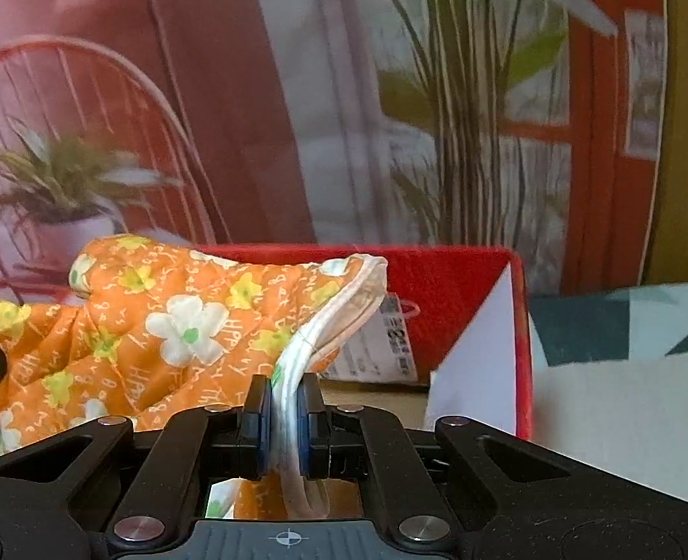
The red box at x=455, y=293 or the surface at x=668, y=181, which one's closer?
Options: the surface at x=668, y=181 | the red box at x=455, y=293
the red box at x=455, y=293
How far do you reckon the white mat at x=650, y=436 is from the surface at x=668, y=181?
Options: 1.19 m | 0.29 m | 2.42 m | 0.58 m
0.29 m
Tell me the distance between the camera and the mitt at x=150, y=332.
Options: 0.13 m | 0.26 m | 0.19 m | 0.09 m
0.19 m
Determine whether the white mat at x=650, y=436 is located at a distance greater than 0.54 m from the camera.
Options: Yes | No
No
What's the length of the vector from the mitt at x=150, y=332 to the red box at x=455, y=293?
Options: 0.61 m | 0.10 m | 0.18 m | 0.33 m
0.18 m
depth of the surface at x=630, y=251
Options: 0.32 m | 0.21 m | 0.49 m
0.49 m
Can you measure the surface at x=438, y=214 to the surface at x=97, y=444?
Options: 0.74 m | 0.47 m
0.47 m
